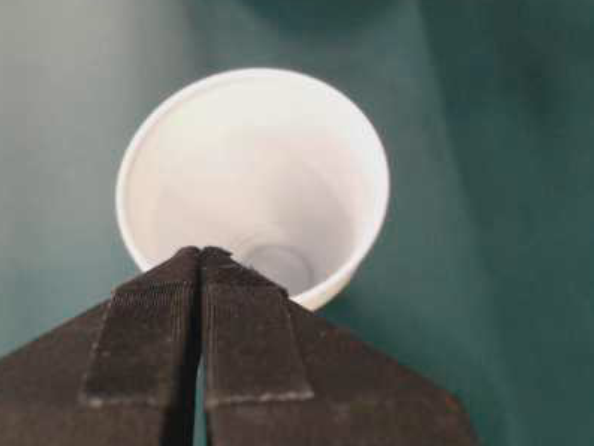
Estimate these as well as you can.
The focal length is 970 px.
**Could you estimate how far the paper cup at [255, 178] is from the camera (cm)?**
33.3

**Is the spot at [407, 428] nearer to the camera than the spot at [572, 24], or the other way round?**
spot at [407, 428]

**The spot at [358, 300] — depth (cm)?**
34.1

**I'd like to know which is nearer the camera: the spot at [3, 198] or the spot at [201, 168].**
spot at [201, 168]

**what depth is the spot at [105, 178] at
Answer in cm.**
37.0

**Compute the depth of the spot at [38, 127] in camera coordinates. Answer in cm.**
38.2

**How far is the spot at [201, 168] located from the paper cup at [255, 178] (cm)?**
2.2

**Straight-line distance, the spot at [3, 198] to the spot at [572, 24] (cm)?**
22.8

